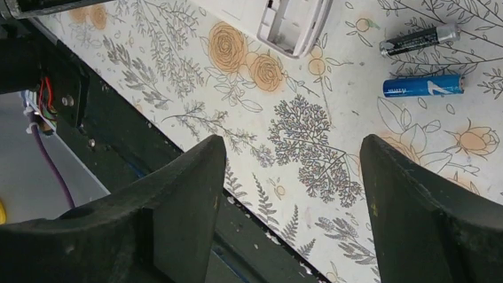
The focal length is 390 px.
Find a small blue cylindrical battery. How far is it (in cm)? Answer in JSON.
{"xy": [441, 85], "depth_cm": 20.1}
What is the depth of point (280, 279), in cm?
31.0
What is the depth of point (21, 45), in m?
0.430
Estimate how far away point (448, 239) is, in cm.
6.5
